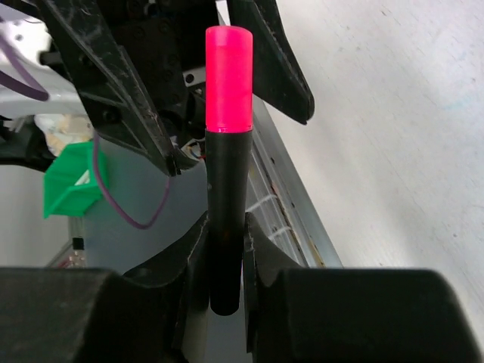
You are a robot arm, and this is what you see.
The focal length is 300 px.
<question>Teleop here, how wide is the bare pink marker so I can set the jaws?</question>
<answer>0.014 metres</answer>
<question>Along whichever side is longest, how long is the bare pink marker?</question>
<answer>0.107 metres</answer>
<question>How far off is the bare pink marker from whoever took this picture?</question>
<answer>0.089 metres</answer>
